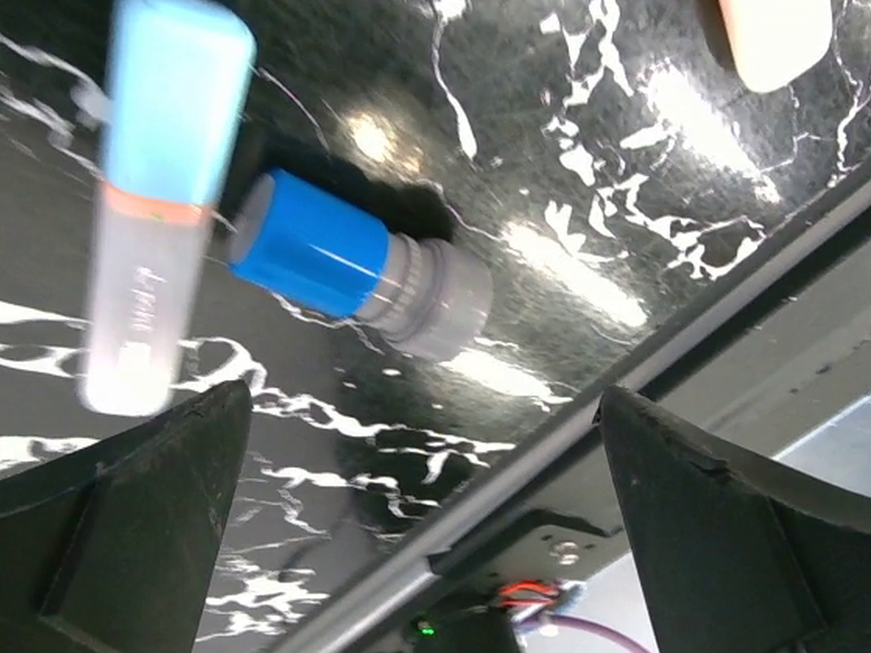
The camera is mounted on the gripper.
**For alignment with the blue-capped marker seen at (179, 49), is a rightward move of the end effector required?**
no

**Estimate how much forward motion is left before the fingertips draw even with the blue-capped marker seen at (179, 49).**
about 0.9 in

